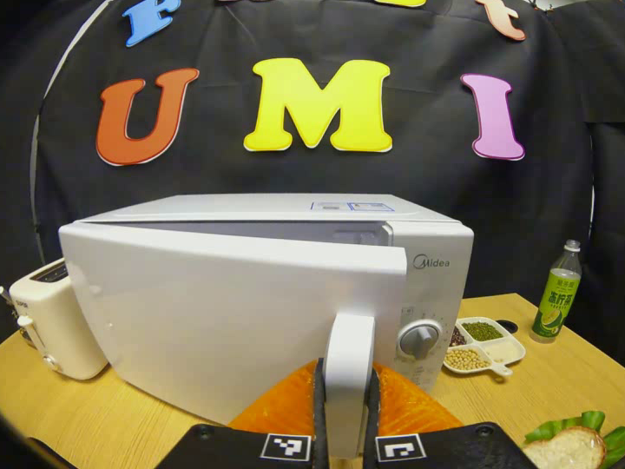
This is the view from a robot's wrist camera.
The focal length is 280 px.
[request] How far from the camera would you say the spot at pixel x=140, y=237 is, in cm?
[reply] 14.7 centimetres
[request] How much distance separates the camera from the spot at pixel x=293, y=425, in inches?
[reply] 2.9 inches
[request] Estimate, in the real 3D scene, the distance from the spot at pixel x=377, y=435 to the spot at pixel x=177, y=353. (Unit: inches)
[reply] 6.0 inches
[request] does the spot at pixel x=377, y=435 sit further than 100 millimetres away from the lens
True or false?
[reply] false
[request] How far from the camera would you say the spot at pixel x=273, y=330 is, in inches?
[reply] 5.5 inches
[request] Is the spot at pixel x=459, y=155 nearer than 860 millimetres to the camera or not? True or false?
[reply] true
